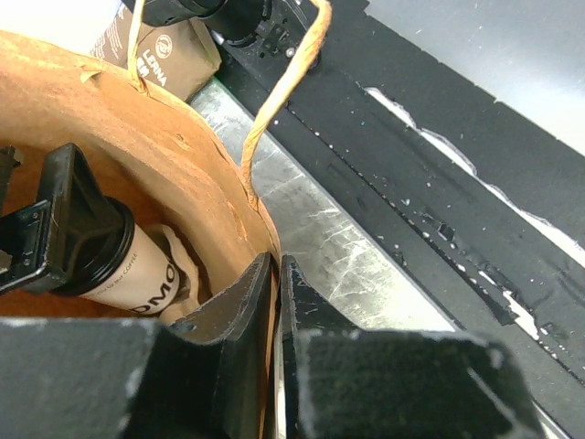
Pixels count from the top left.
What's the z-distance of pixel (x=445, y=326) from the camera (centimeters)? -> 29.8 cm
What's the z-distance of pixel (x=260, y=259) from the camera (centimeters)? -> 13.6 cm
What's the z-distance of pixel (x=184, y=92) from the camera (centimeters)? -> 42.7 cm
What's the z-distance of pixel (x=421, y=313) from the camera (centimeters)? -> 30.7 cm
What's the z-distance of pixel (x=176, y=15) from the camera (centimeters)? -> 30.8 cm
What's the z-distance of pixel (x=551, y=365) from the camera (centimeters)? -> 26.2 cm
Tell me how far into the scene pixel (x=494, y=380) sits, measured from the camera. Measure in centimeters. -> 3.2 cm
